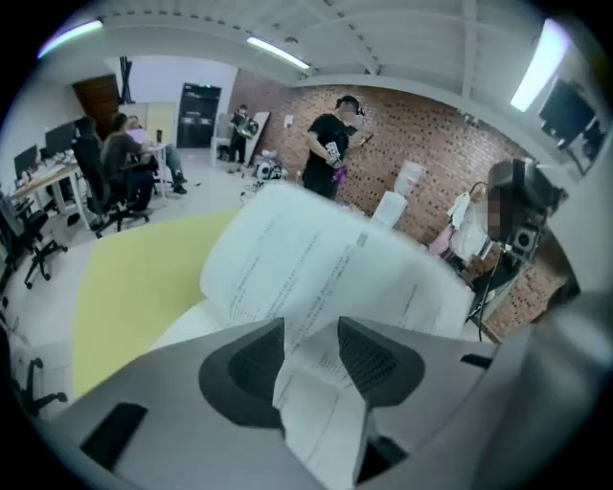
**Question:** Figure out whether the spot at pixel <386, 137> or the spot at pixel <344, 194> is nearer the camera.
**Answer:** spot at pixel <386, 137>

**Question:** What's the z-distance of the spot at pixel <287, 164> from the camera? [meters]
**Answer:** 3.26

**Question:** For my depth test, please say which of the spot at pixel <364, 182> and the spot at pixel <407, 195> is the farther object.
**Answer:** spot at pixel <364, 182>

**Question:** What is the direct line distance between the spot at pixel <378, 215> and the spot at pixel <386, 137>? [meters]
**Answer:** 1.24

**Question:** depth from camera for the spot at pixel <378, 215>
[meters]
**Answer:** 1.90

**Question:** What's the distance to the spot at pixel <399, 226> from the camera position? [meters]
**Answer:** 2.02

